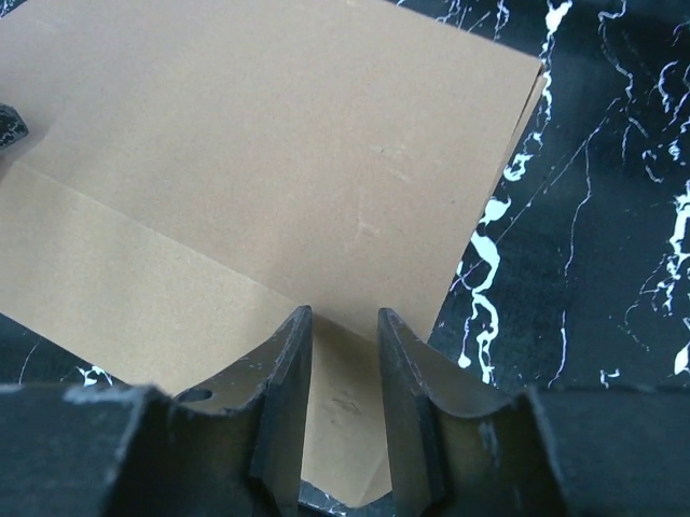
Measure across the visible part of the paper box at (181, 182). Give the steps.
Physical span ~ 19.5 cm
Edge pixels: (27, 124), (448, 284)
Span in pixels = sqrt((448 - 27)**2 + (284 - 124)**2) = 450 px
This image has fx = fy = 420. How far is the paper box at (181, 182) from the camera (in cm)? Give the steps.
Distance = focal length * physical span / span in pixels = 420 * 19.5 / 450 = 18.2 cm
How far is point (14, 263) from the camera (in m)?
0.172
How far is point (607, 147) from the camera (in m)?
0.275
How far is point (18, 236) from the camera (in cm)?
17.3
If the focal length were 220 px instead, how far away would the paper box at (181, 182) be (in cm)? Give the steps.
Distance = focal length * physical span / span in pixels = 220 * 19.5 / 450 = 9.5 cm
